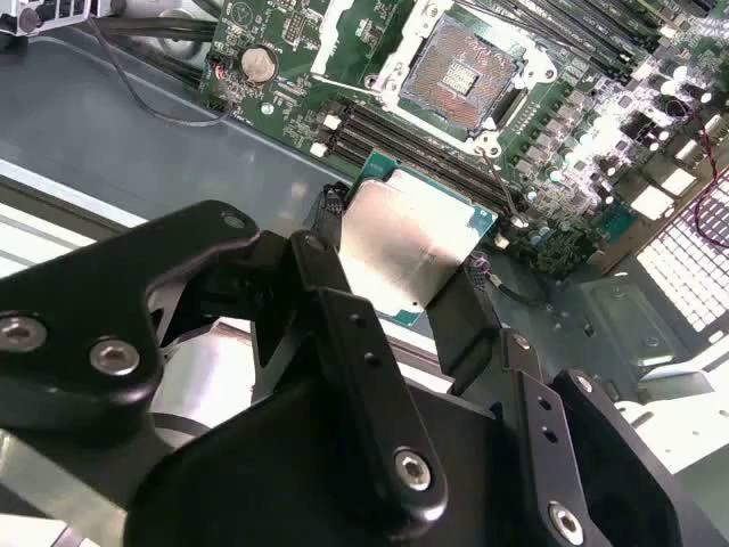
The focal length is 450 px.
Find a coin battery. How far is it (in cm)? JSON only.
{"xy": [259, 63], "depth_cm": 27.2}
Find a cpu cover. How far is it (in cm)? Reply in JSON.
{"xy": [329, 48], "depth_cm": 22.8}
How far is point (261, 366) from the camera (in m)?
0.108
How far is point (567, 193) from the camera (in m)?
0.321
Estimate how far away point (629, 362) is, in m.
0.251
